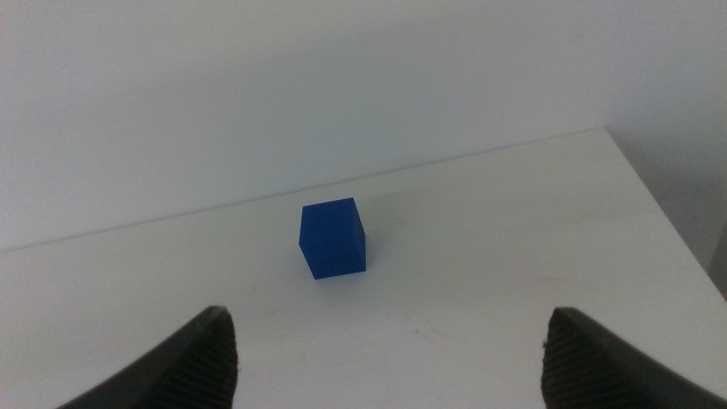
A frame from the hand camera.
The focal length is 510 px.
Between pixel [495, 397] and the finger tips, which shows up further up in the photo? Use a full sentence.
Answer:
The finger tips are further up in the photo.
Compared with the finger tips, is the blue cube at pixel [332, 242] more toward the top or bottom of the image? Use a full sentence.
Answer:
The blue cube at pixel [332, 242] is closer to the top edge than the finger tips.
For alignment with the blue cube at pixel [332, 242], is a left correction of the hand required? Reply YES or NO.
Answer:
YES
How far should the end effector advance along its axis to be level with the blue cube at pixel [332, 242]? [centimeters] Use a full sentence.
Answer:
Looking down the gripper's axis, the fingertips are behind the blue cube at pixel [332, 242] by 32.0 cm.
